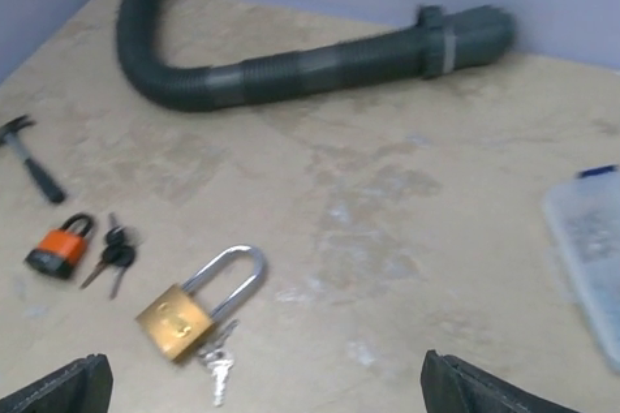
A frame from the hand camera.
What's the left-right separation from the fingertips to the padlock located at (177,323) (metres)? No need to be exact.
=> 0.07 m to the left
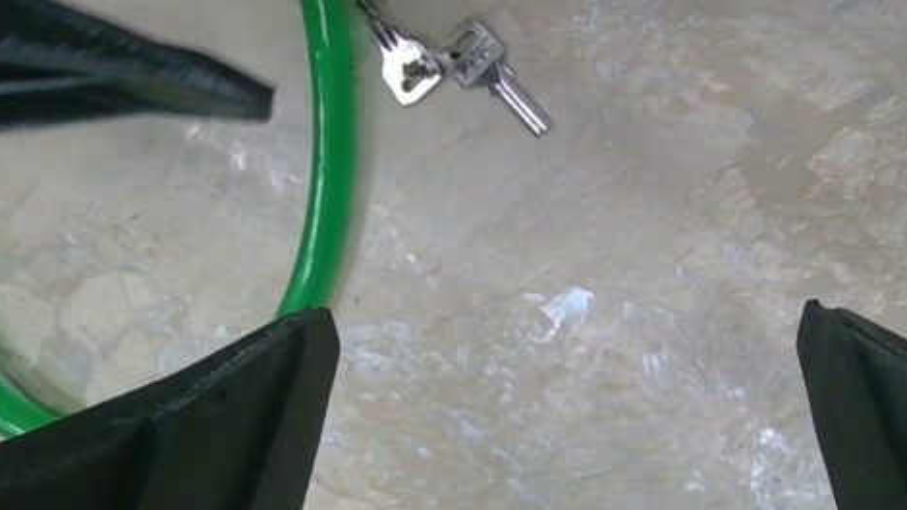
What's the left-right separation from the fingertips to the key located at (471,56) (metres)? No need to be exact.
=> 0.03 m to the left
